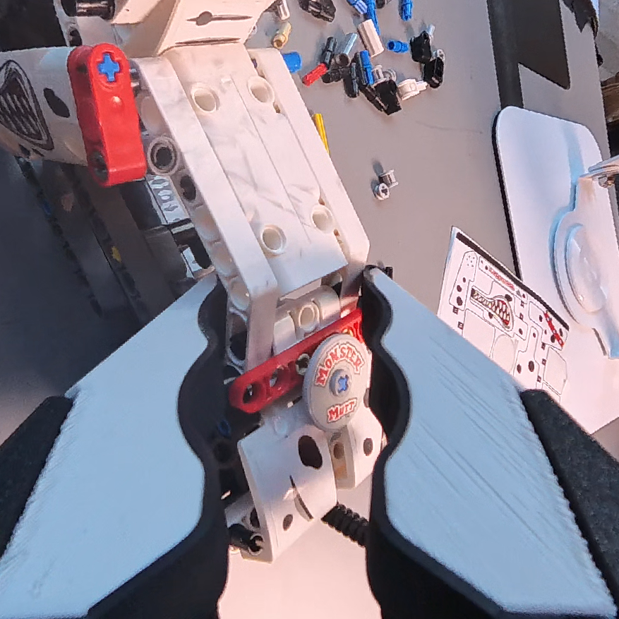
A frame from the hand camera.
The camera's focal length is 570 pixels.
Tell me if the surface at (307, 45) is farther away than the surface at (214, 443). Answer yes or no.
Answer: yes
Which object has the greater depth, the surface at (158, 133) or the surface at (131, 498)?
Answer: surface at (158, 133)
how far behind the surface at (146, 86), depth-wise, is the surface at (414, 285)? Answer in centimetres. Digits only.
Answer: 17.9
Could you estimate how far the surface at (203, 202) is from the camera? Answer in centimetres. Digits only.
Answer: 11.5
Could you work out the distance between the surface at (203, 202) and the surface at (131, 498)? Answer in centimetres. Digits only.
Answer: 6.2
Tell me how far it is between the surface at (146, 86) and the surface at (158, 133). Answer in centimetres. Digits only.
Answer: 0.9
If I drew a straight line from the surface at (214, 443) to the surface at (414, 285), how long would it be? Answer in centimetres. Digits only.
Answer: 18.6
